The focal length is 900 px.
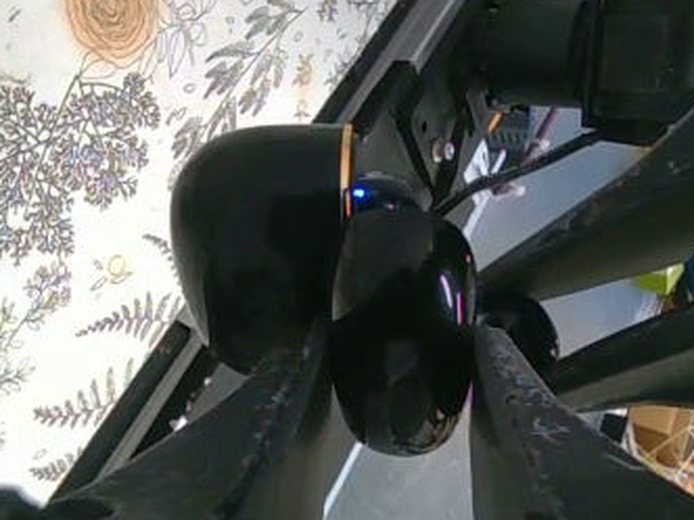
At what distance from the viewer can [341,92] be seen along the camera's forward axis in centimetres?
42.6

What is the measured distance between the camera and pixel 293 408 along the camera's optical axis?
0.105 metres

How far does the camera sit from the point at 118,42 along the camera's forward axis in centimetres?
31.0

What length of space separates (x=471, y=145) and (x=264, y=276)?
0.401 meters

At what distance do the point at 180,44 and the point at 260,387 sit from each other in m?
0.245

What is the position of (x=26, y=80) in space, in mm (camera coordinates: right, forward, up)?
(-99, 282, 56)

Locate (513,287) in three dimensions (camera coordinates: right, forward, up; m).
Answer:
(0.032, 0.174, -0.005)

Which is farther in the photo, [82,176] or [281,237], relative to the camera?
[82,176]

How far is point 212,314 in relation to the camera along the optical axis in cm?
14.5

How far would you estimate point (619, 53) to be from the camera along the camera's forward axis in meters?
0.446

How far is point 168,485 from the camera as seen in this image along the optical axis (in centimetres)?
8.3

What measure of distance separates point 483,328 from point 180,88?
0.742 feet

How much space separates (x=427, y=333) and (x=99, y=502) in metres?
0.059

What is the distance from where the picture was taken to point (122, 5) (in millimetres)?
308

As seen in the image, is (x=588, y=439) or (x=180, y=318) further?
(x=180, y=318)

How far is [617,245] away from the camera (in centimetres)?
17.1

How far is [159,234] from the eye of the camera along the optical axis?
0.340 m

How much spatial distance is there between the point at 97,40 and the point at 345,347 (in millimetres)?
210

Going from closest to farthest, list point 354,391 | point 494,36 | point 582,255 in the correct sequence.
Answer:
point 354,391
point 582,255
point 494,36

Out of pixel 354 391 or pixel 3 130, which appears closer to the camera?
pixel 354 391

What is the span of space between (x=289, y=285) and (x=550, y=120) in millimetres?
516

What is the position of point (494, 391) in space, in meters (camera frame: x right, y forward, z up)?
(0.018, 0.110, -0.016)

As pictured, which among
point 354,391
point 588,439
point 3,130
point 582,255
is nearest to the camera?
point 588,439
